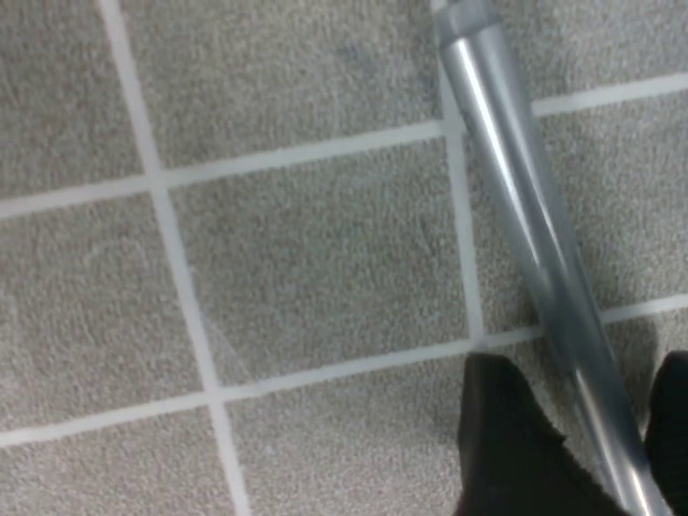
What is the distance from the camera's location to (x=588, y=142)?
10.8 centimetres

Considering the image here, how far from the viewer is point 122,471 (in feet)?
0.39

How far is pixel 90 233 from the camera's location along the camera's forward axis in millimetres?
104

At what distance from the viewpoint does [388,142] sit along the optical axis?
0.10 metres

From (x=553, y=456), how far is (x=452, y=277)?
0.135 feet

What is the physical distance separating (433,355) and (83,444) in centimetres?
6.4

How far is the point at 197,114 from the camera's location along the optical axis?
101 mm

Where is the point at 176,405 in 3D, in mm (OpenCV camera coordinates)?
(-28, 24, 115)

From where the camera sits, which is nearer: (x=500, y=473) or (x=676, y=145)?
(x=500, y=473)

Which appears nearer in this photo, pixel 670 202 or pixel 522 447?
pixel 522 447

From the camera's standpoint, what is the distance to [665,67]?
106 millimetres

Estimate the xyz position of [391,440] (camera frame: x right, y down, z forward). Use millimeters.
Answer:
(10, 32, 120)

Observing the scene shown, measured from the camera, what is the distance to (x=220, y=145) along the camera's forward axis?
0.336 ft

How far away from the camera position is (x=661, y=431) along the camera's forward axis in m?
0.12

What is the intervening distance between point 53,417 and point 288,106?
0.07 meters

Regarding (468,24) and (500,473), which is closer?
(500,473)

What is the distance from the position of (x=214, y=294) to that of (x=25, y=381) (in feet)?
0.12

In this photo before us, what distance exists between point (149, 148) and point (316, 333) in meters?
0.04

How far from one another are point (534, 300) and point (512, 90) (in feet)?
0.12

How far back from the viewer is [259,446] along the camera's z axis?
118 mm

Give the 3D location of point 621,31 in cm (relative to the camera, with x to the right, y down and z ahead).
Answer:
(4.5, -3.7, 10.3)
